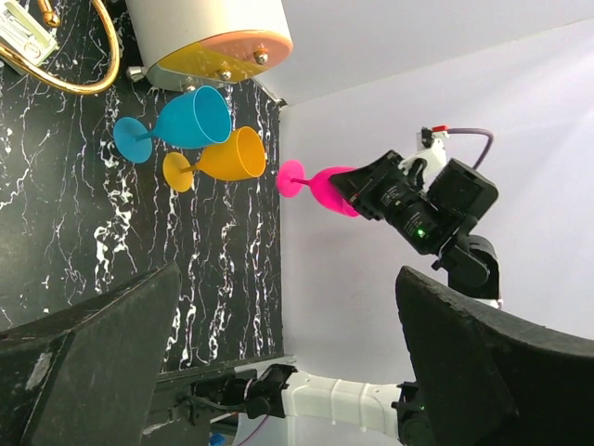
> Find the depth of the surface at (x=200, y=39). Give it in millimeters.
~489 millimeters
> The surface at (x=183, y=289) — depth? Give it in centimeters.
~64.3 centimeters
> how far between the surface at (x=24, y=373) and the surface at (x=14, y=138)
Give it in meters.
~0.480 meters
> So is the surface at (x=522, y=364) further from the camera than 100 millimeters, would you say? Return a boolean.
false
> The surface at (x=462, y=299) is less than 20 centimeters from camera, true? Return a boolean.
true
